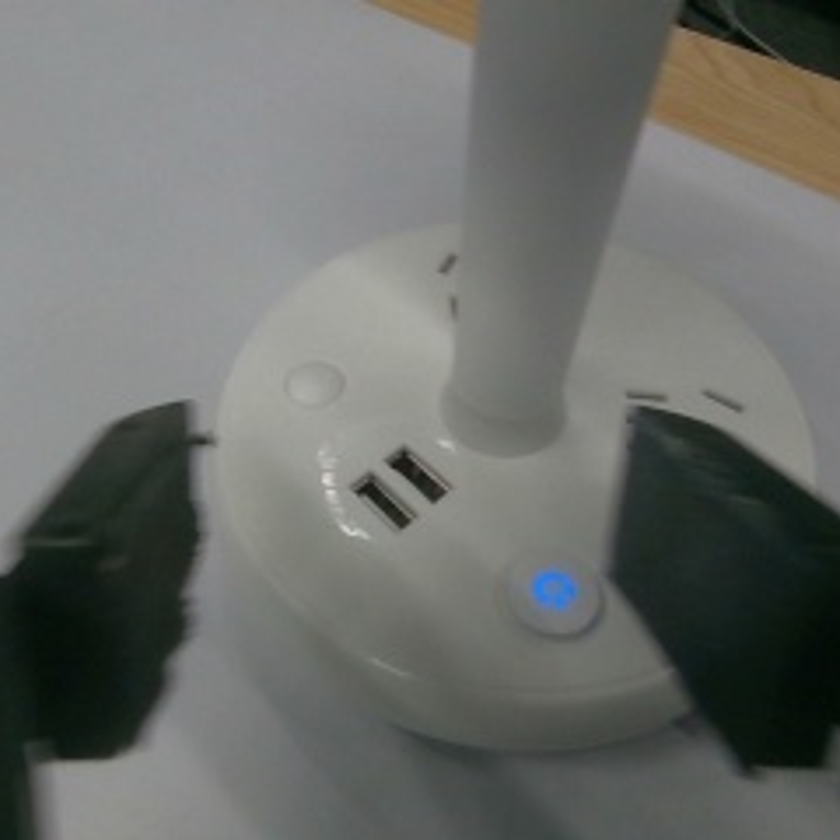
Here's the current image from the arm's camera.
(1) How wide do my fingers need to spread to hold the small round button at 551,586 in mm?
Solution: 15mm.
